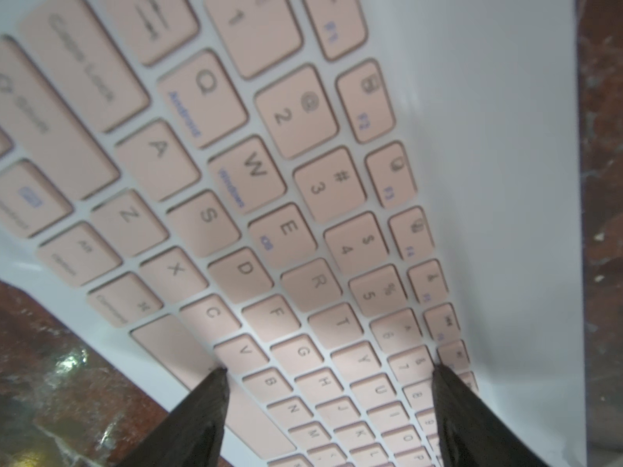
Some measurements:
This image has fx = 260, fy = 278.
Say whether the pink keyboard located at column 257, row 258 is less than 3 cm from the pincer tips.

no

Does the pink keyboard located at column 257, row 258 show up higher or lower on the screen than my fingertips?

higher

